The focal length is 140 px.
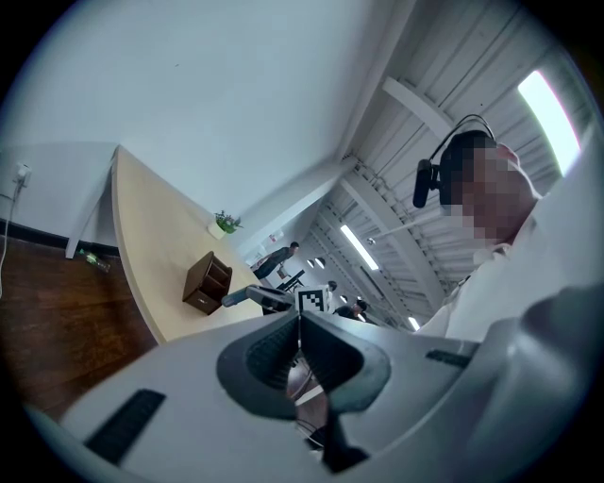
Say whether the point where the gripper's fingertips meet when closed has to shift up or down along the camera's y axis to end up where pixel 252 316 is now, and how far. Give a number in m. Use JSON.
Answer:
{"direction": "down", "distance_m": 0.308}

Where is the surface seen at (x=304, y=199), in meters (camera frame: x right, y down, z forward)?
(0.034, -0.574, 1.941)

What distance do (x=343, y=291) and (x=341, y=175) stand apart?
3.376 meters

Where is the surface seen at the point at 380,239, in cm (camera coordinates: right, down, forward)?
(175.4, -3.2, 293.6)

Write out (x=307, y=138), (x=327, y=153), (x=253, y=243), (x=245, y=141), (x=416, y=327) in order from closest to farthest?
(x=245, y=141)
(x=307, y=138)
(x=327, y=153)
(x=253, y=243)
(x=416, y=327)

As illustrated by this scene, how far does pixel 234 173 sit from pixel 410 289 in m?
4.285

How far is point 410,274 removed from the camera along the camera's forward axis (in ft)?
8.988

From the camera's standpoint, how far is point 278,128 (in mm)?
915

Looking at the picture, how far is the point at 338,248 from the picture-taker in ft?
13.661

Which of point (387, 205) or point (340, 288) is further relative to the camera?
point (340, 288)

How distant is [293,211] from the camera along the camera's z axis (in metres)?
2.058

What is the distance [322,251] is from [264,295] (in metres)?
4.077

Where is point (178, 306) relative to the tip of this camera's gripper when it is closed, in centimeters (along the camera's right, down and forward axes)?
(-32.8, 11.8, 17.4)

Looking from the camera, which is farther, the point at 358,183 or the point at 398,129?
the point at 358,183

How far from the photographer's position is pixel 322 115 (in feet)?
3.410

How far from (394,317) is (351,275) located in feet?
7.063

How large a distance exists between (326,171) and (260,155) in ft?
3.872

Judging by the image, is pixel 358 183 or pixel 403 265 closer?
pixel 358 183

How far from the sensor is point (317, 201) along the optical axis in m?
3.261

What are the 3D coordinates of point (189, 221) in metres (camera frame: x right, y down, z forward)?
(-0.629, -0.108, 0.672)

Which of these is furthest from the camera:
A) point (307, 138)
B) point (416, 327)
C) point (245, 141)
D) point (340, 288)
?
point (340, 288)

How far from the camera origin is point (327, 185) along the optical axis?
2.071 meters

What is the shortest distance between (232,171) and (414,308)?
5132 millimetres

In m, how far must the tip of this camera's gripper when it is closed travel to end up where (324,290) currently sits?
0.186

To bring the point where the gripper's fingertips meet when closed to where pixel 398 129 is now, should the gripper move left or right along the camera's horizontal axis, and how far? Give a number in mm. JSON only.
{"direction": "right", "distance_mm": 1126}

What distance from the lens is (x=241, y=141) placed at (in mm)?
803

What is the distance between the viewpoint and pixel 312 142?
4.411 ft
